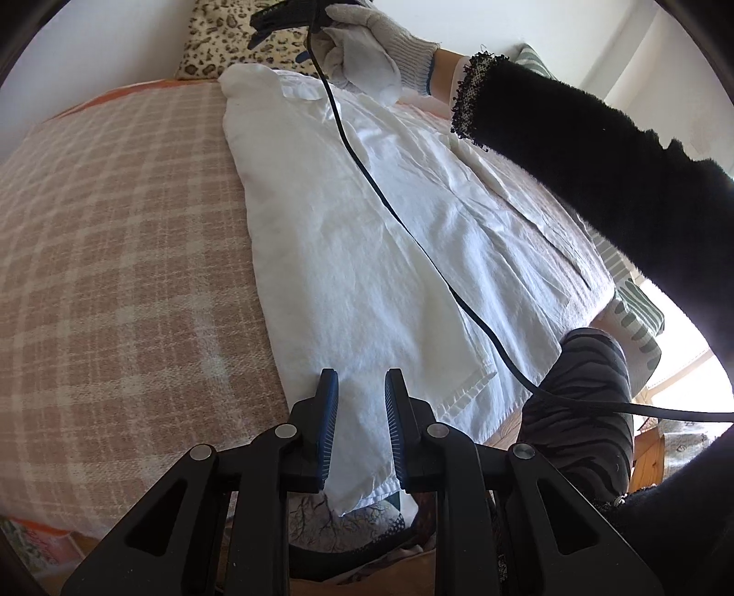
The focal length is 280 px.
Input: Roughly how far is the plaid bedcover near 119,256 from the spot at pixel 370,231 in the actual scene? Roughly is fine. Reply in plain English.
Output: Best guess: 167 mm.
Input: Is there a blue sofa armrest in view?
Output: No
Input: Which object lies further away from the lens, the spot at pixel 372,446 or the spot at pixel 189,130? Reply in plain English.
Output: The more distant is the spot at pixel 189,130.
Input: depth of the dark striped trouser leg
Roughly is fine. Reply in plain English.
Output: Estimated at 196 mm.
